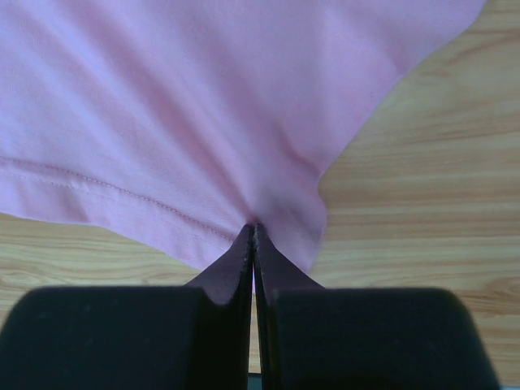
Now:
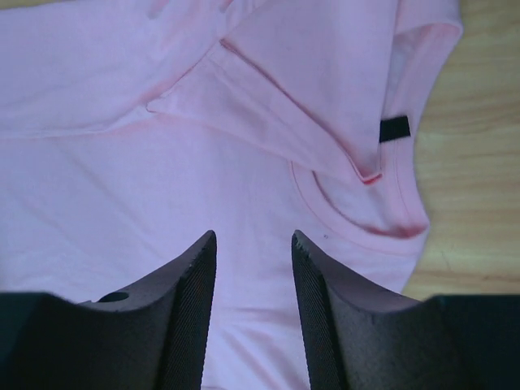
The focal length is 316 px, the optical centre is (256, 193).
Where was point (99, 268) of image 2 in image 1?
out of view
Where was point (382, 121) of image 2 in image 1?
out of view
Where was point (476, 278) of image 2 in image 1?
out of view
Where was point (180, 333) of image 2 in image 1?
on the gripper
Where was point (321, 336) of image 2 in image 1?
on the gripper
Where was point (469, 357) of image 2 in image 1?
on the gripper
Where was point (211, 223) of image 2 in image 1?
out of view
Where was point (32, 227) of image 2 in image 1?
out of view
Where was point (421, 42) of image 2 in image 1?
out of view
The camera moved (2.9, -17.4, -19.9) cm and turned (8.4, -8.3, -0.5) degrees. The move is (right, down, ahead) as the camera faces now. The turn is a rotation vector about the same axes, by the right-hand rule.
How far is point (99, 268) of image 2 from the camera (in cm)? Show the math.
Same point in image 1: out of view, so can't triangulate
Depth by eye ~ 34.2 cm
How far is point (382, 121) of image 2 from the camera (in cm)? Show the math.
Same point in image 1: out of view, so can't triangulate
Depth by eye ~ 23.0 cm
